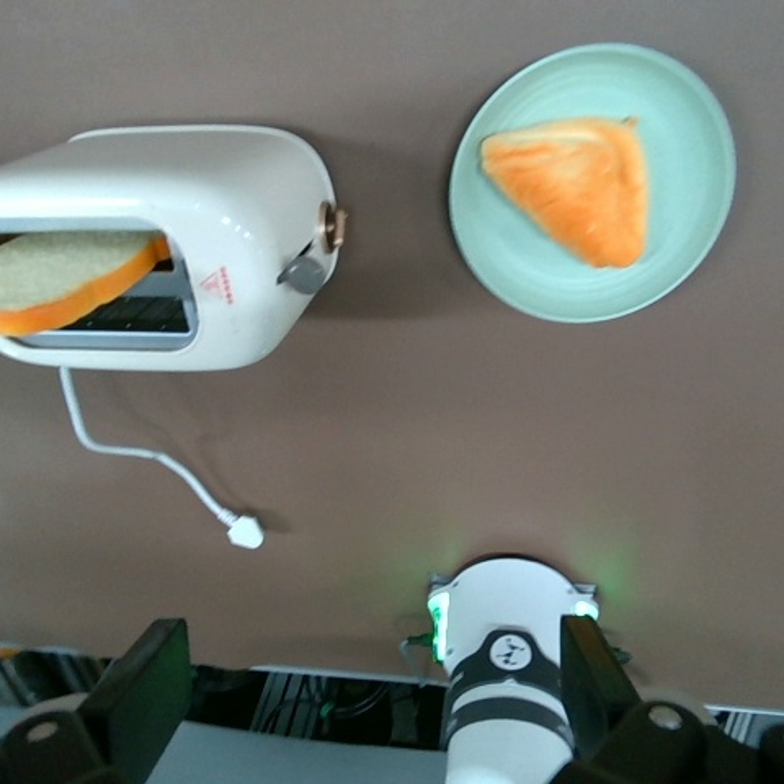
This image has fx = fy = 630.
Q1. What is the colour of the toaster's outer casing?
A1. White

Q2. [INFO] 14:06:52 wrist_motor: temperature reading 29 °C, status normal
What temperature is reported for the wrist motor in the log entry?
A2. 29 °C

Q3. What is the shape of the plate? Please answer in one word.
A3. Round

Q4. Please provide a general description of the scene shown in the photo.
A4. A toaster holding a slice of bread rests on a plain brownish surface, with its cord and plug lying loose beside it. To the right, a plate holds a roughly triangular piece of golden-brown bread or pastry. Part of a white robotic arm with green lights and dark gripper fingers appear along the lower edge.

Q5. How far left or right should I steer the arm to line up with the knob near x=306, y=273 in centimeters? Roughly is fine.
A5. left: 6 centimeters

